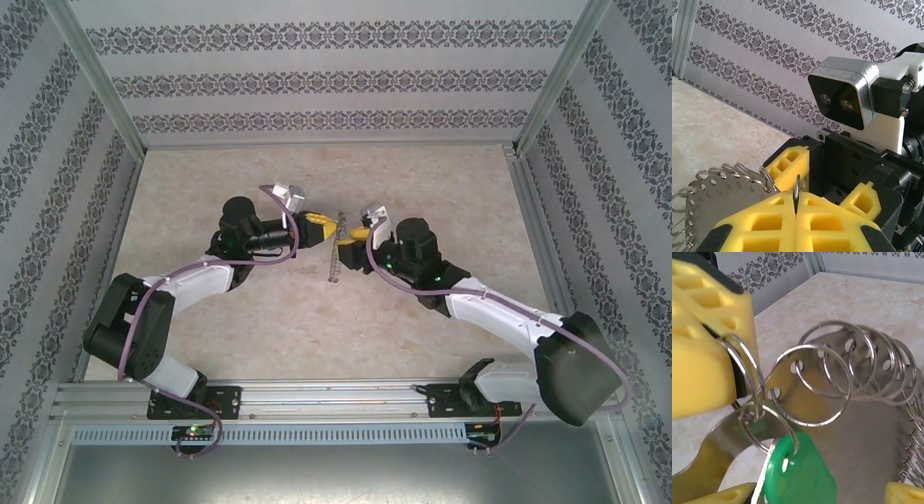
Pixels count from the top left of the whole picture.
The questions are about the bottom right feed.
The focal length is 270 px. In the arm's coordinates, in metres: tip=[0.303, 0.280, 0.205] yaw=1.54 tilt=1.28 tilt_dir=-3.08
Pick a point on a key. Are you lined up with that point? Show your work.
Key: pixel (798, 483)
Spot straight below the gripper: (823, 495)
Error right in the picture ≈ -0.004 m
Error up in the picture ≈ -0.003 m
Picture right, in the arm's axes = (cos(yaw), sin(yaw)) = (cos(1.54), sin(1.54)) = (0.031, 1.000)
Picture up, in the arm's axes = (-sin(yaw), cos(yaw)) = (-1.000, 0.031)
Move = error right × picture right + error up × picture up = -0.004 × (0.031, 1.000) + (-0.003) × (-1.000, 0.031) = (0.003, -0.004) m
Goal = tip + move = (0.303, 0.280) + (0.003, -0.004) = (0.306, 0.276) m
Distance to move = √(0.003² + (-0.004)²) = 0.005 m
Lined up (within 0.02 m)? 0.005 < 0.02, so yes
